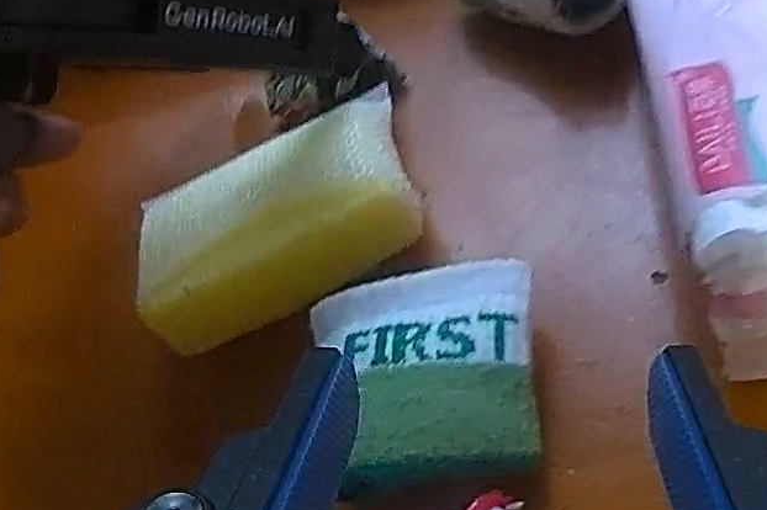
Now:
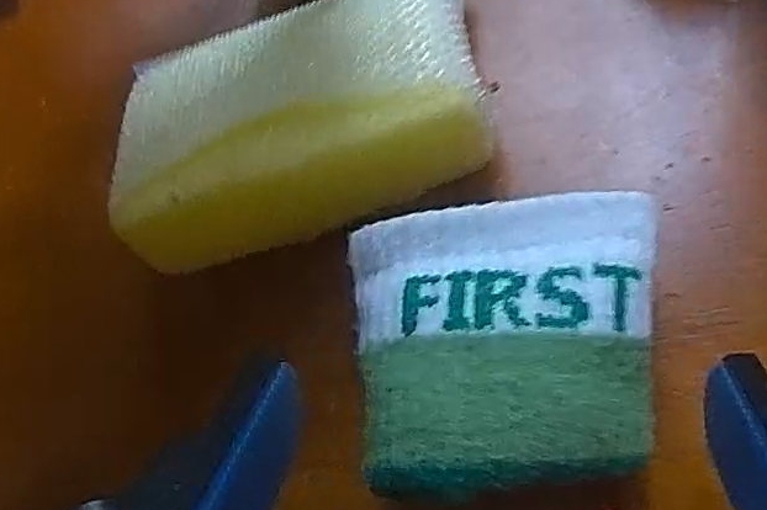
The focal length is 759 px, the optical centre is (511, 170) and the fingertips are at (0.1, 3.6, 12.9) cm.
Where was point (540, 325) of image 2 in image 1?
[438, 358]
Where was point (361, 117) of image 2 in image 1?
[316, 213]
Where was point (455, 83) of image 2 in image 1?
[382, 179]
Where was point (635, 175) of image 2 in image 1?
[531, 250]
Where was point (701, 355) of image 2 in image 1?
[584, 382]
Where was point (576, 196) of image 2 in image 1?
[468, 265]
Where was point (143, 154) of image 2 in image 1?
[160, 260]
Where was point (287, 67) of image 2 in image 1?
[263, 183]
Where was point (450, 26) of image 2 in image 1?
[378, 139]
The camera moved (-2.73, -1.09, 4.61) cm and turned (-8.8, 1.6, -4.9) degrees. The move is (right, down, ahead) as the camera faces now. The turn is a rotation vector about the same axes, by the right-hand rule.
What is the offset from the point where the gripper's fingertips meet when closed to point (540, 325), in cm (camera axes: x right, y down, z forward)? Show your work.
Match in image 1: (438, 358)
Lens distortion: small
With the camera's turn undone = (438, 358) rotated by (8.8, -1.6, 4.9) degrees = (408, 231)
Disparity in x = 408 − 540 = -132 px
Pixels from centre = 408 − 511 = -103 px
Depth = (focal length × move right − pixels from centre × move ahead) / disparity = (759 × (-2.73) − (-103) × 4.61) / (-132) = (-2072.07 − (-474.83)) / (-132) = -1597.24 / (-132) = 12.1 cm
Right of the camera = (x − centre x) × depth / focal length = (540 − 511) × 12.1 / 759 = 0.5 cm
Down from the camera = (y − centre y) × depth / focal length = (325 − 170) × 12.1 / 759 = 2.5 cm
From the fingertips = (right, down, depth) − fingertips = (0.5, 2.5, 12.1) − (0.1, 3.6, 12.9) = (0.4, -1.1, -0.8) cm
Would the fingertips close on that exact spot? maybe
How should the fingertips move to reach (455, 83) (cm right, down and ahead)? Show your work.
Match in image 1: (382, 179)
Lens distortion: small
With the camera's turn undone = (382, 179) rotated by (8.8, -1.6, 4.9) degrees = (363, 49)
Disparity in x = 363 − 455 = -92 px
Pixels from centre = 363 − 511 = -148 px
Depth = (focal length × move right − pixels from centre × move ahead) / disparity = (759 × (-2.73) − (-148) × 4.61) / (-92) = (-2072.07 − (-682.28)) / (-92) = -1389.79 / (-92) = 15.1 cm
Right of the camera = (x − centre x) × depth / focal length = (455 − 511) × 15.1 / 759 = -1.1 cm
Down from the camera = (y − centre y) × depth / focal length = (83 − 170) × 15.1 / 759 = -1.7 cm
From the fingertips = (right, down, depth) − fingertips = (-1.1, -1.7, 15.1) − (0.1, 3.6, 12.9) = (-1.2, -5.3, 2.2) cm
Would the fingertips close on that exact spot? no
